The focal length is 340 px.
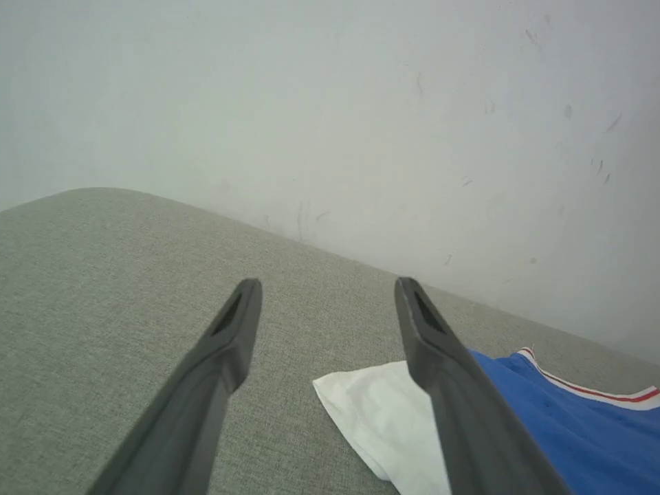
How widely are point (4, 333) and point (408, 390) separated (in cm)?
27.9

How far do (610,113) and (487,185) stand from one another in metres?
0.181

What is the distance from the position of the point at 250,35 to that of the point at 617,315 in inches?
28.70

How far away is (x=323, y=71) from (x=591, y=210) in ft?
1.456

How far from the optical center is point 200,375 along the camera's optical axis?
0.235ft

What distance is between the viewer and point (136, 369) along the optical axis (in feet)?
0.731

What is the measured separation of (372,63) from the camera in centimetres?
46.3

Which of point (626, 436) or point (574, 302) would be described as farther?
point (574, 302)

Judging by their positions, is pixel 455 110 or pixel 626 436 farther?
pixel 455 110

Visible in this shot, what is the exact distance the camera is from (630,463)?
23.6 cm

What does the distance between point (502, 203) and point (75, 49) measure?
721 mm

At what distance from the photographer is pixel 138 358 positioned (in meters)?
0.230

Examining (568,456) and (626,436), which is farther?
(626,436)

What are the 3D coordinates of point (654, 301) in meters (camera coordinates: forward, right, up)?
(0.519, 0.524, -0.088)

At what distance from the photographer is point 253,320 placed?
3.65 inches

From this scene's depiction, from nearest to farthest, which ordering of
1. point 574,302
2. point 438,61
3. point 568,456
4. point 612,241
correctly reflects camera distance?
point 568,456, point 438,61, point 612,241, point 574,302

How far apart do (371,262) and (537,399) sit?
0.351 meters

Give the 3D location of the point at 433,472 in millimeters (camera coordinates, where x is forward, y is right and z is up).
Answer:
(198, 60, -132)

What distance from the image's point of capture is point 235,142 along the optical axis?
1.814 ft

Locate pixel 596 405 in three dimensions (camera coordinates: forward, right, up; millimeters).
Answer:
(294, 239, -143)

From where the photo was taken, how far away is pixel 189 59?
509mm

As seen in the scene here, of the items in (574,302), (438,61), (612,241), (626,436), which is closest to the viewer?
(626,436)

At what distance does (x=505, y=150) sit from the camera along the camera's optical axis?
0.475 meters
